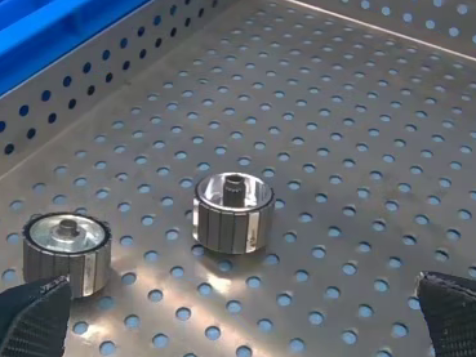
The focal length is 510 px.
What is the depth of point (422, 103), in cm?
32.9
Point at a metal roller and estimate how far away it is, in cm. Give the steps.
Pixel: (66, 244)
Opposite edges: (23, 255), (110, 255)
Apparent size = 110 − 23 = 87 px
Real size ≈ 3.7 cm
Depth = focal length × real size ÷ apparent size = 510 × 3.7 ÷ 87 = 21.7 cm
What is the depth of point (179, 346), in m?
0.22
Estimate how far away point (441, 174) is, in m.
0.29
